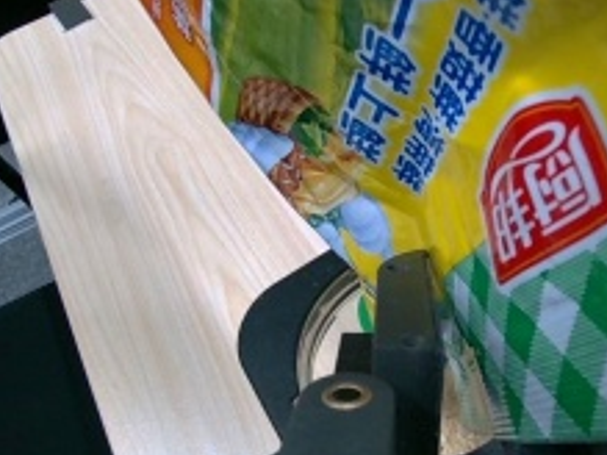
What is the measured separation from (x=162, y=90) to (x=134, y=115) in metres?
0.023

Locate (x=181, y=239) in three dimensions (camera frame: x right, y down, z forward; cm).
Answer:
(-5.6, 0.6, 29.7)

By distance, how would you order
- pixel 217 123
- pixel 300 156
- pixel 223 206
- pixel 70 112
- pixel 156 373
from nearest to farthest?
pixel 300 156
pixel 156 373
pixel 223 206
pixel 217 123
pixel 70 112

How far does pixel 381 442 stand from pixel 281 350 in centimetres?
8.5

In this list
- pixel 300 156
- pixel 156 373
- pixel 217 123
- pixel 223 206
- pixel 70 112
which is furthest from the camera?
pixel 70 112

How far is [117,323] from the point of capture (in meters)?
0.276

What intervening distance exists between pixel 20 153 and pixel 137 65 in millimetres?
88

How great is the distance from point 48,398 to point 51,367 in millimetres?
20

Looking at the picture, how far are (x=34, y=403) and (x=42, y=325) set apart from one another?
0.057 meters

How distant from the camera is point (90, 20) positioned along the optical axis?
1.509 feet

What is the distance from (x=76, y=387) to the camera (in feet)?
1.203

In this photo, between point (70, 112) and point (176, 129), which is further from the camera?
point (70, 112)

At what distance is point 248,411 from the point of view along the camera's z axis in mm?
229

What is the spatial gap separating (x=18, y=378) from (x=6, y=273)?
969mm

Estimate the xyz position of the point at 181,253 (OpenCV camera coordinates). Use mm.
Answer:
(-55, 13, 291)

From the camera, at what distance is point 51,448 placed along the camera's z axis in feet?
1.139

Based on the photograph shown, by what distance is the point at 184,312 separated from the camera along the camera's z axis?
26.9cm

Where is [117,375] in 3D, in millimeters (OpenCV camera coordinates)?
(-74, 61, 258)

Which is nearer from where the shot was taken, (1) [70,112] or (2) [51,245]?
(2) [51,245]

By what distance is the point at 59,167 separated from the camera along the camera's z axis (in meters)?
0.360

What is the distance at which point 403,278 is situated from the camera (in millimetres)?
88

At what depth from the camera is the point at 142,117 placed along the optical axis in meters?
0.369

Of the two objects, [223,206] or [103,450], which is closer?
[223,206]
